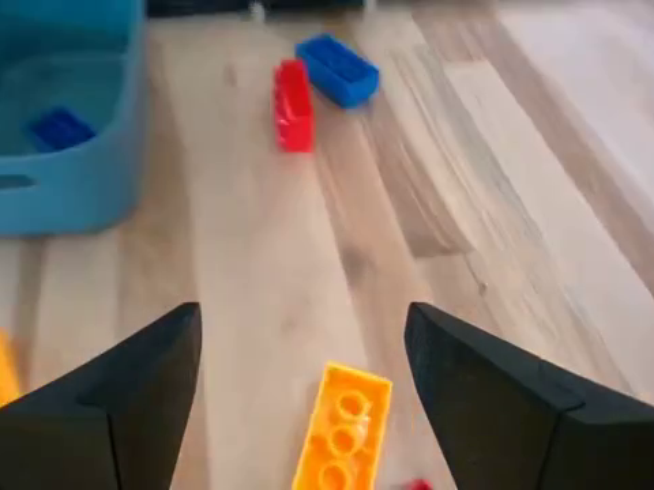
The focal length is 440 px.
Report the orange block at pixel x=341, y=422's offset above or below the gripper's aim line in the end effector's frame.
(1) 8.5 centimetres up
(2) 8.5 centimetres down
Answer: 2
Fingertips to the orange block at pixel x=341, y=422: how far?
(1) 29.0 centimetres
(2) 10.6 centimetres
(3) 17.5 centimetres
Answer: 2
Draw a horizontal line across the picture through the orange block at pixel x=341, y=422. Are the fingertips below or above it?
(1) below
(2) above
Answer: 2
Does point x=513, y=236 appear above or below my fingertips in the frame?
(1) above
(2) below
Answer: 1
